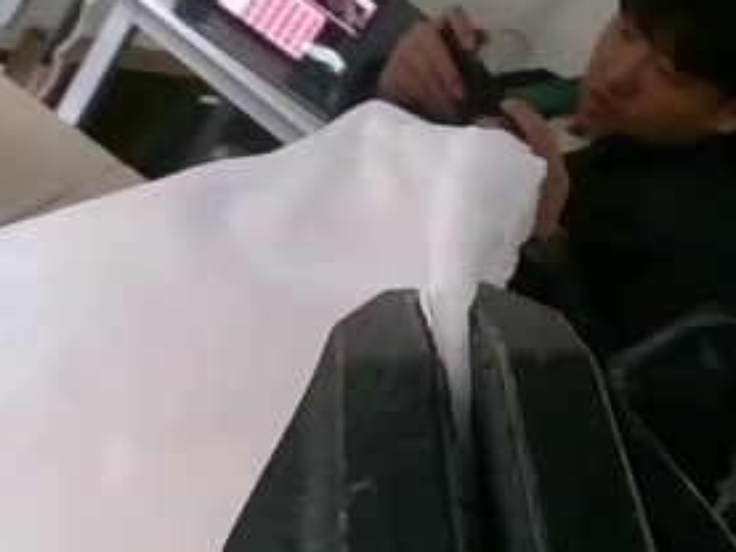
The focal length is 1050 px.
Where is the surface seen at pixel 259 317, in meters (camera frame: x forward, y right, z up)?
(0.114, -0.012, -0.004)

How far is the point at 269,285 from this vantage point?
11.6cm

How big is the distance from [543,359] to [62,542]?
0.158 feet

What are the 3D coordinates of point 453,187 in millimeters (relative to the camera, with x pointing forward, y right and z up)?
(104, 8, 9)

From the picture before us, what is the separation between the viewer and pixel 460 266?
0.095m

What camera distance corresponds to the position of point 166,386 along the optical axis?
0.353ft

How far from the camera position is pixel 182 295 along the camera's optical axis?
11.6 cm

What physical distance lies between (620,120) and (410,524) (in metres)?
1.071

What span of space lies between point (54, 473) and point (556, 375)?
2.05 inches

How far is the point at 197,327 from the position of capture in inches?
4.44

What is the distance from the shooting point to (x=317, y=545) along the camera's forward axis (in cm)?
6.3

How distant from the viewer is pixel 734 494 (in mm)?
261

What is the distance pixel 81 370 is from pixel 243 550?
50 mm

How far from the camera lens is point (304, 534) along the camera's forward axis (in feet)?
0.210

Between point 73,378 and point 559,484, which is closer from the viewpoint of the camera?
point 559,484

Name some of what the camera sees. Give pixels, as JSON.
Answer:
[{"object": "laptop", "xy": [282, 3]}]
